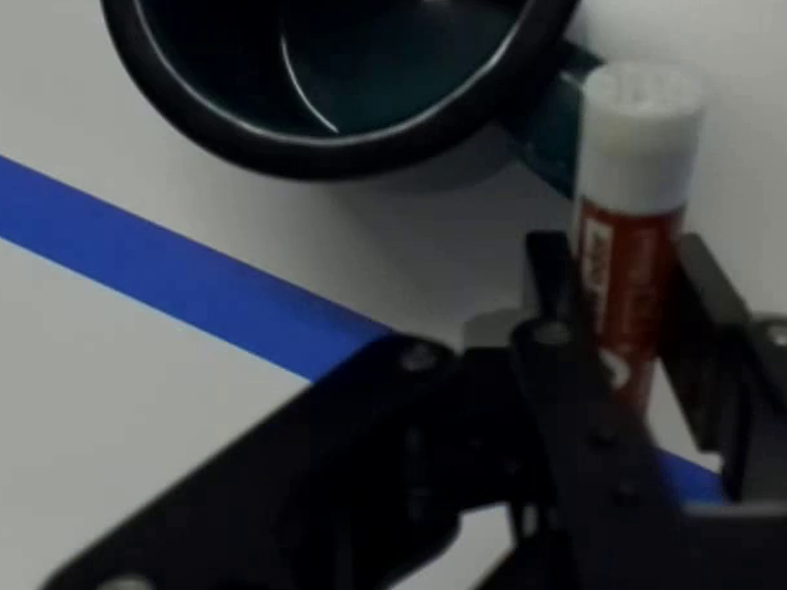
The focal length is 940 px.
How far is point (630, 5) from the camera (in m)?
0.269
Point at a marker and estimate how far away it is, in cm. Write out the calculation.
Pixel: (642, 95)
Edge pixels: (573, 225), (674, 242)
Span in the image = sqrt((674 - 573)^2 + (242 - 225)^2) = 102 px
Real span ≈ 1.7 cm
Distance = focal length * real span / span in the image = 940 * 1.7 / 102 = 15.7 cm
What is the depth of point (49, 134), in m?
0.299
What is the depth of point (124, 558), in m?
0.087
